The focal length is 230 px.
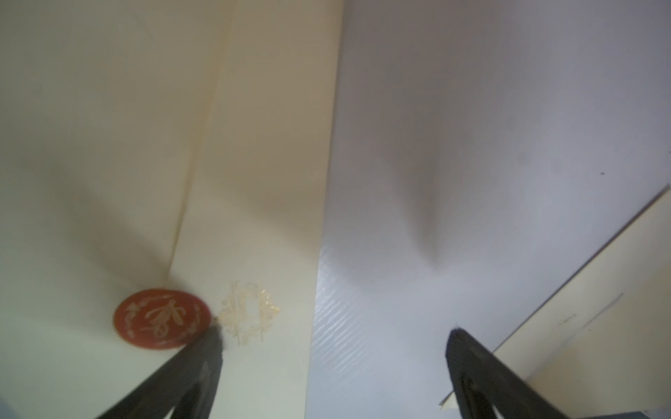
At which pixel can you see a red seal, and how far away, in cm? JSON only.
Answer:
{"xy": [161, 320], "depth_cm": 8.7}

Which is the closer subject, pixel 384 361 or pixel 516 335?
pixel 384 361

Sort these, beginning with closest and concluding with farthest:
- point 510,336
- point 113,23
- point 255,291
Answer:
1. point 113,23
2. point 255,291
3. point 510,336

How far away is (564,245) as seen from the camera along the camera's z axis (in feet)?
0.467

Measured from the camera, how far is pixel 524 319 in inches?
6.82

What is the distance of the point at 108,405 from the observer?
0.107 meters

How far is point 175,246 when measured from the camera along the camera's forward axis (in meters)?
0.082

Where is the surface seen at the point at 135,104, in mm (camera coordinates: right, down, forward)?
(-53, -26, 62)

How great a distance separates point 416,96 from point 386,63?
0.049 feet

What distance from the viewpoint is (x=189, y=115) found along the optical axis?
0.217ft

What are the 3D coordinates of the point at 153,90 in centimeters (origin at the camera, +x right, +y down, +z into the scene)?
(-4.8, -2.9, 6.2)

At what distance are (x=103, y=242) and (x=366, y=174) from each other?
9.0cm

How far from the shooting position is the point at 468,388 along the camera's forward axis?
0.082m

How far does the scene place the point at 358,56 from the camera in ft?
0.231

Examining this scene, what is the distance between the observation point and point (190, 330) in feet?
0.304

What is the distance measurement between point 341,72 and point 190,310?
0.097 meters

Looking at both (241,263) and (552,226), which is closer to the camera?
(241,263)

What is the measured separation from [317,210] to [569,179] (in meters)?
0.128
